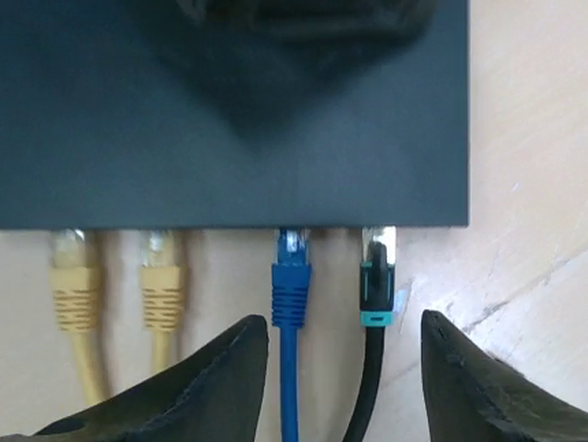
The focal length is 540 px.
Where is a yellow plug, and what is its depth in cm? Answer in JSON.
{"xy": [163, 273], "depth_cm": 16.9}
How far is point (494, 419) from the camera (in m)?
0.076
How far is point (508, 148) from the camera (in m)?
0.194
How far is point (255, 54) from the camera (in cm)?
16.0
